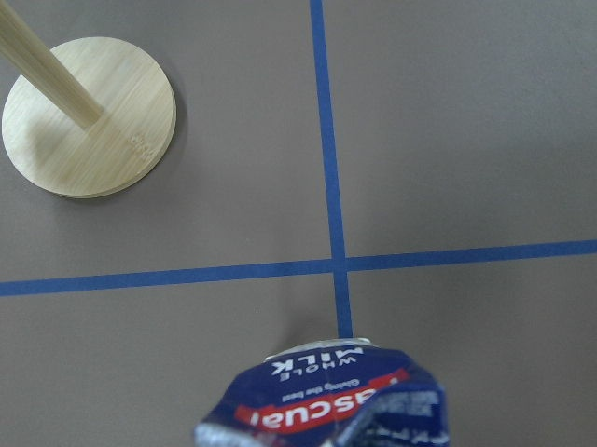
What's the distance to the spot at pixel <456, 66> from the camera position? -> Looks like 0.345 meters.
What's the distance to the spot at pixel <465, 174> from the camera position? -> Looks like 0.328 meters.
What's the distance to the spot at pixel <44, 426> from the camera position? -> Looks like 0.293 meters.
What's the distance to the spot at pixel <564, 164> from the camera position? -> Looks like 0.329 meters.
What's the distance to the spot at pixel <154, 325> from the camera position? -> Looks like 0.306 meters.
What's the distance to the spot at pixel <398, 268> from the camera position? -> Looks like 0.314 meters.
